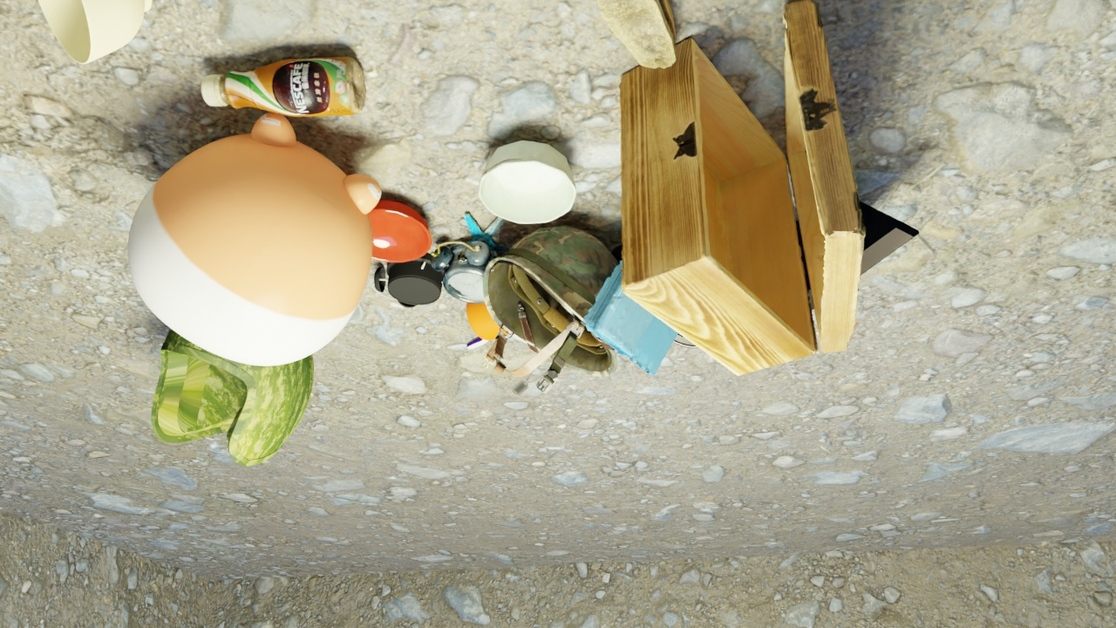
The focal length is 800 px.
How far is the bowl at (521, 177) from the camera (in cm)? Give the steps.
Endpoints: (478, 189), (576, 189)
True size ≈ 11.7 cm
Size in the image = 576 − 478 = 98 px
Depth = focal length × true size ÷ size in the image = 800 × 11.7 ÷ 98 = 95.5 cm
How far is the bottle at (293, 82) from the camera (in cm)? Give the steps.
Endpoints: (201, 91), (364, 84)
True size ≈ 17.4 cm
Size in the image = √((364 − 201)² + (91 − 84)²) = 163 px
Depth = focal length × true size ÷ size in the image = 800 × 17.4 ÷ 163 = 85.4 cm
